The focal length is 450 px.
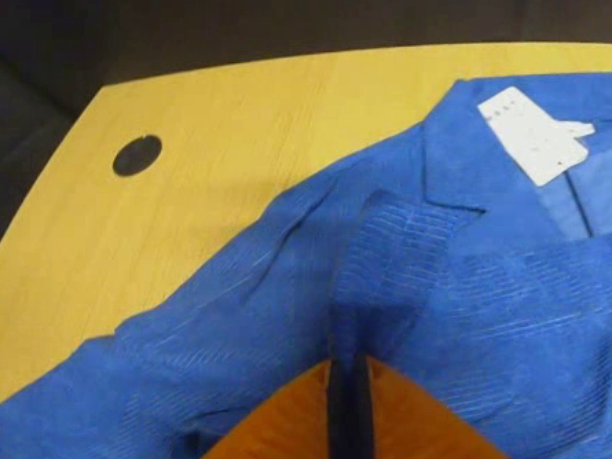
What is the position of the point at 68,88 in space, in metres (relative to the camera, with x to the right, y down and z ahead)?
(-0.308, -0.194, 0.472)

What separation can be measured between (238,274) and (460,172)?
165 mm

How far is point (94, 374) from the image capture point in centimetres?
24.9

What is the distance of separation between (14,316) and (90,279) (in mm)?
103

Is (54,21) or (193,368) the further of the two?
(54,21)

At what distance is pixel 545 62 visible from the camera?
0.338m

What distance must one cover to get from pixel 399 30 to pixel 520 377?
0.358 metres

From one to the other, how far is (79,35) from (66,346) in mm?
362

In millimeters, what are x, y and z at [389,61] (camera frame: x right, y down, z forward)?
(79, -183, 386)

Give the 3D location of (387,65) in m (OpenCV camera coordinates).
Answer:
(0.075, -0.176, 0.383)

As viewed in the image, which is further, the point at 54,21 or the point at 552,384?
the point at 54,21

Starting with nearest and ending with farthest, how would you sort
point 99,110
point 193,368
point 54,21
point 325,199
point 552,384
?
point 552,384, point 193,368, point 325,199, point 54,21, point 99,110

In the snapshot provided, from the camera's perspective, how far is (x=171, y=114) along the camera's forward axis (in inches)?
16.45

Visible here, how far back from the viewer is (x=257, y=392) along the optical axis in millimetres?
220

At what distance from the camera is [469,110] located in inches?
12.36

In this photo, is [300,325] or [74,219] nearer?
[300,325]

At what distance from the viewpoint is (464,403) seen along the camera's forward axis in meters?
0.179

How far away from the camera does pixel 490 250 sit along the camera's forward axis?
0.783 feet

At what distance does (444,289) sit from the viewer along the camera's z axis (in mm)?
217

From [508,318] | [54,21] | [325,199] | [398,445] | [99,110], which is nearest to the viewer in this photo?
[398,445]

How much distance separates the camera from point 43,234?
0.378m

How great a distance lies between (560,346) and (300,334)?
0.450 feet

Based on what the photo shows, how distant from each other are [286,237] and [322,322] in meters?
0.074
